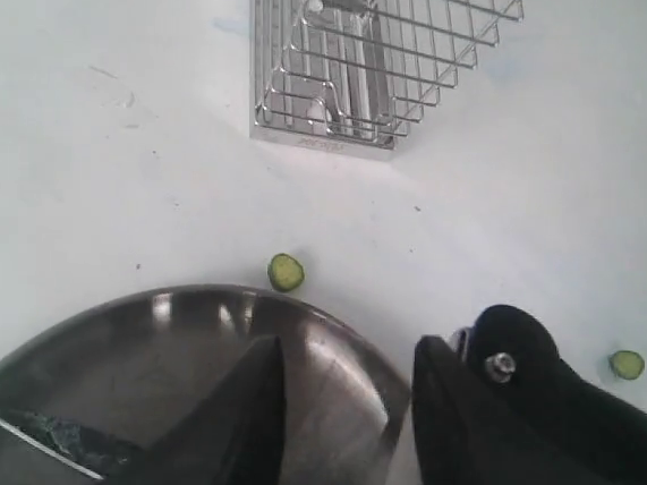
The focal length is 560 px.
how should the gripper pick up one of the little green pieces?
pinch it gently by its sides so it doesn't get squashed.
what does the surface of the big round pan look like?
it's dark and shiny, with bright reflections near the rim.
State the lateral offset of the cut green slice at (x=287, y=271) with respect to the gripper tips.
The TCP must translate sideways to align with the cut green slice at (x=287, y=271), by 33 mm to the left.
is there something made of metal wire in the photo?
yes, there's a wire rack at the top.
